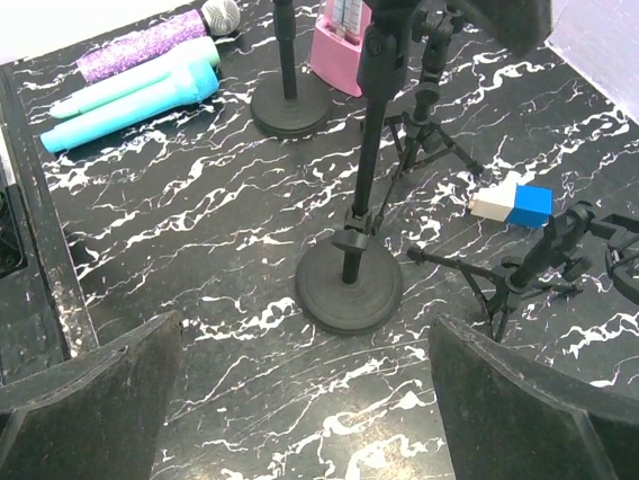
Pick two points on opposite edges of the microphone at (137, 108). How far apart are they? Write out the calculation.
Physical size ≈ 23.5 cm
Edge pixels: (48, 150), (215, 73)
Apparent size = √((215 − 48)² + (150 − 73)²) = 184 px
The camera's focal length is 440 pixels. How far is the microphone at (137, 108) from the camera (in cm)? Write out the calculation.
Depth = focal length × physical size ÷ apparent size = 440 × 23.5 ÷ 184 = 56.2 cm
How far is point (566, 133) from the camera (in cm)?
56.0
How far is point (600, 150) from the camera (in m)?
0.546
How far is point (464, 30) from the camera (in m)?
0.650
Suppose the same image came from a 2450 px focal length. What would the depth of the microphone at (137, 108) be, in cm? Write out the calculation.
Depth = focal length × physical size ÷ apparent size = 2450 × 23.5 ÷ 184 = 312.9 cm
